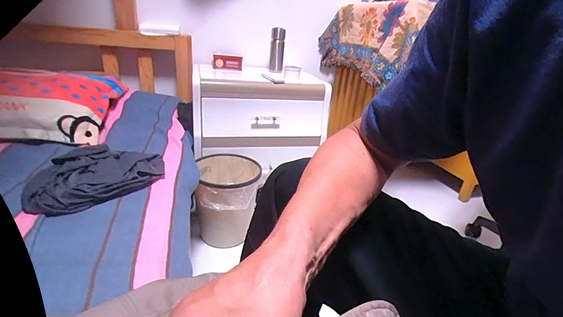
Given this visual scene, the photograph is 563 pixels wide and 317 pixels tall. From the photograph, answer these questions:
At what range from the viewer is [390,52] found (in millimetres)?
988

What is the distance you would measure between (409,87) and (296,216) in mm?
169

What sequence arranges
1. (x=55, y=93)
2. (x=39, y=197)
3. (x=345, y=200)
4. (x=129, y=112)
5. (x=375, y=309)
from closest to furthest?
1. (x=375, y=309)
2. (x=345, y=200)
3. (x=39, y=197)
4. (x=55, y=93)
5. (x=129, y=112)

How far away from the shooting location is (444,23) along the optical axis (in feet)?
0.800

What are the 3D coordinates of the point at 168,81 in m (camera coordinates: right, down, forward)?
(-0.469, -0.321, 1.232)

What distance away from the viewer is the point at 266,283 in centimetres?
19.2

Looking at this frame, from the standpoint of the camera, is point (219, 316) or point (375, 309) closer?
point (219, 316)

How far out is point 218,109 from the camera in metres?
1.018

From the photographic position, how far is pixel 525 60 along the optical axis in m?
0.191

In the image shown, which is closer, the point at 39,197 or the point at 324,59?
the point at 39,197

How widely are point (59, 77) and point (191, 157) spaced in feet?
1.538

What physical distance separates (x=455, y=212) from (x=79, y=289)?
55.51 inches

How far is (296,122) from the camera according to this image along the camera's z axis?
1123 mm

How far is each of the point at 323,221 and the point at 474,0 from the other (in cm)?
20.3

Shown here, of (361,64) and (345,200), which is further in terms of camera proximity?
(361,64)

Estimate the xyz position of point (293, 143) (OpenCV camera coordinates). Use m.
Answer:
(0.047, -0.060, 1.151)

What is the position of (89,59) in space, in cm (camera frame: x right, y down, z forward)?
(-72.3, -37.2, 111.1)

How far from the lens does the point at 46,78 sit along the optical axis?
880 mm

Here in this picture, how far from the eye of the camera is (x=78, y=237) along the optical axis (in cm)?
49.9

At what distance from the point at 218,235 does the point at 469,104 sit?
878mm

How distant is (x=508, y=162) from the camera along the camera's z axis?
0.216m

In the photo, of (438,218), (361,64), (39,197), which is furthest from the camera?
(438,218)
